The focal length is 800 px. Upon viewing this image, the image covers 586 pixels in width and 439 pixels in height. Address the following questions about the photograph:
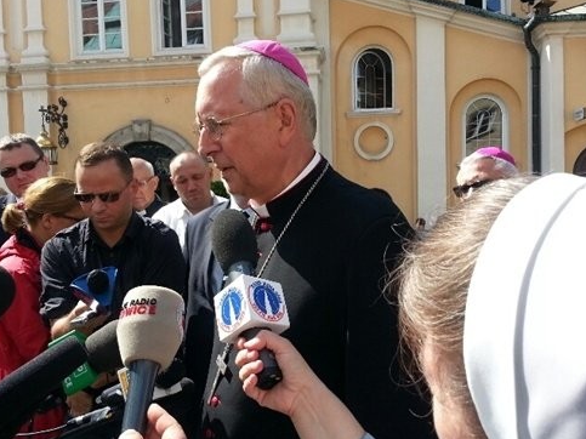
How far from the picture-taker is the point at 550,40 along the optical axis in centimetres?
1601

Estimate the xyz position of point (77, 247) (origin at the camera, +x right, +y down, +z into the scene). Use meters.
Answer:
(-0.94, 0.12, 3.49)

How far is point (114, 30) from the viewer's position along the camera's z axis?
1684 cm

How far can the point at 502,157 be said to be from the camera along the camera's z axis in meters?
4.99

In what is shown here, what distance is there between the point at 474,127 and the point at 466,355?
659 inches

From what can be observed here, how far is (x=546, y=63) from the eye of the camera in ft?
52.9

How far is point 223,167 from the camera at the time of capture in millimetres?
2411

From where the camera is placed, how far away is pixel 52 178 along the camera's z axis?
155 inches

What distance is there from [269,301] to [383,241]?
1.99 ft

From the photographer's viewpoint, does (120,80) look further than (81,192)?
Yes

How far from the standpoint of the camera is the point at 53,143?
15999mm

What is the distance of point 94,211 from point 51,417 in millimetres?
900

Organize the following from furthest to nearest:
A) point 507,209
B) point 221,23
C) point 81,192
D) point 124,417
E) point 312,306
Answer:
point 221,23 → point 81,192 → point 312,306 → point 124,417 → point 507,209

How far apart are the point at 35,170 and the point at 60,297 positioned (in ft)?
6.27

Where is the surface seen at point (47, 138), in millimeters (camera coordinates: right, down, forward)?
(-4794, -1577, 15750)

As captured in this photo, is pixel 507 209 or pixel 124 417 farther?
pixel 124 417

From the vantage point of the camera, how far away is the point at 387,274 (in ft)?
6.67

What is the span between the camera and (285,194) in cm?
238

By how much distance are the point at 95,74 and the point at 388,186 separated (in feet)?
21.4

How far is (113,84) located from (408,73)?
20.1 feet

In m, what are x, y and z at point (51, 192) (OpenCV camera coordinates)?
(-1.16, -0.13, 3.86)

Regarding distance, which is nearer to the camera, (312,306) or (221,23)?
(312,306)

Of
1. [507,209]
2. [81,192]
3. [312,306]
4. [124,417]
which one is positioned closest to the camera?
[507,209]
